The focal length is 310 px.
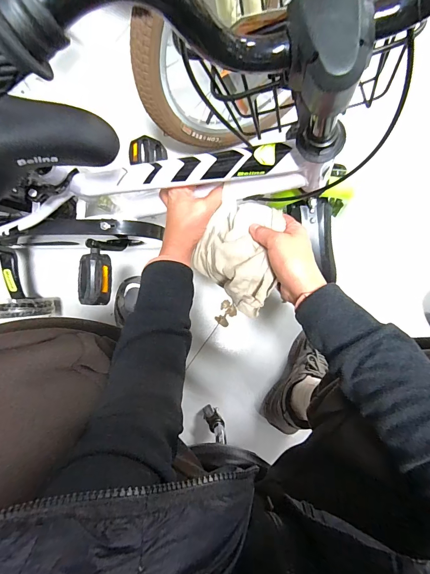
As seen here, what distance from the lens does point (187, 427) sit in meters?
0.700

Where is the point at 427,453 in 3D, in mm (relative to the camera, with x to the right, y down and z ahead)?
(170, 134, 250)

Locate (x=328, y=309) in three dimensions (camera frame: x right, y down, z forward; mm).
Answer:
(116, 23, 318)

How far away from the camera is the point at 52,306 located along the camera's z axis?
2.111 feet

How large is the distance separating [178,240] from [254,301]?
0.409ft

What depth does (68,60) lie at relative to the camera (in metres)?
0.718

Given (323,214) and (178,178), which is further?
(323,214)

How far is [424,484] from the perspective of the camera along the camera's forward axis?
9.87 inches

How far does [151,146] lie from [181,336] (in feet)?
1.396

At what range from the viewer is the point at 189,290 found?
1.293 ft

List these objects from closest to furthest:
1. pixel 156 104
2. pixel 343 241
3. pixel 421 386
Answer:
pixel 421 386
pixel 156 104
pixel 343 241

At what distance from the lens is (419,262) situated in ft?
2.863

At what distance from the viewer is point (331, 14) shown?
0.608ft

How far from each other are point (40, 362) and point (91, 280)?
0.209 metres

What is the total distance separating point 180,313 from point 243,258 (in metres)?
0.109

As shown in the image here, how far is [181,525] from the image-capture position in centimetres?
16.3

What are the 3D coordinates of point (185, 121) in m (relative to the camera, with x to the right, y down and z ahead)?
(-0.057, -0.322, 0.607)

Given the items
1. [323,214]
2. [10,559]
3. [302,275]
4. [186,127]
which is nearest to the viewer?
[10,559]

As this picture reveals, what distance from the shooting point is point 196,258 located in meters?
0.446

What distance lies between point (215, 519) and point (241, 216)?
329mm

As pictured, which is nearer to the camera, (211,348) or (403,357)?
(403,357)

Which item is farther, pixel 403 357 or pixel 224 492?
pixel 403 357

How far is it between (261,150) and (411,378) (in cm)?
26.1
